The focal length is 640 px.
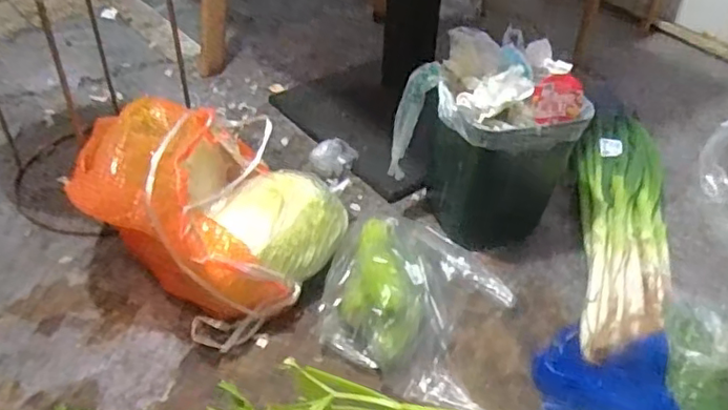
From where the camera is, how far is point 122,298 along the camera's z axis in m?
1.047

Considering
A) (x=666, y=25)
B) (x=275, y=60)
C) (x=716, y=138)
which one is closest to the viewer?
(x=716, y=138)

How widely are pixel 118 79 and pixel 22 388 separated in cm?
87.3

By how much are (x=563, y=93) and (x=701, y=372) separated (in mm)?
465

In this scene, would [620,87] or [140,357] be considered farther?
[620,87]

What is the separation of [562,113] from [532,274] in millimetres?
287

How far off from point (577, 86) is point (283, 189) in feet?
1.641

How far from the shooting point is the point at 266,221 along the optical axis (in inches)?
38.45

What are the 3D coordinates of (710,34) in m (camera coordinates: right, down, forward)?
(1.060, -0.522, 1.931)

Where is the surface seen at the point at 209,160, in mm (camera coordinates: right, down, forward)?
(-246, -71, 1036)

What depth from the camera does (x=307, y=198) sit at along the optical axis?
3.331 feet

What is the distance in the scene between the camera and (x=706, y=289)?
1.126 meters

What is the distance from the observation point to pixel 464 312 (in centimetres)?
103.0

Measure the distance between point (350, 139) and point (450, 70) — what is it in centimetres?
36.6

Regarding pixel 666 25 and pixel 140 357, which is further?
pixel 666 25

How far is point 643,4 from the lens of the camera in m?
1.864

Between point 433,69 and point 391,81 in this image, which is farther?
point 391,81

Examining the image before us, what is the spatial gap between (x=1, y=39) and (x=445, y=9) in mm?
1225

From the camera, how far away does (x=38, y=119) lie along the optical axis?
4.838 feet

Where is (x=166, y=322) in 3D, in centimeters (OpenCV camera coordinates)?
(-31.1, 18.5, 102.3)

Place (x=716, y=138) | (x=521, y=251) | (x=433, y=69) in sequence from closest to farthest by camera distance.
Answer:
(x=716, y=138)
(x=433, y=69)
(x=521, y=251)

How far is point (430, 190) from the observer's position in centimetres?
122.6

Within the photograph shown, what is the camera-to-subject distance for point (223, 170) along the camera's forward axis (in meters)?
1.071
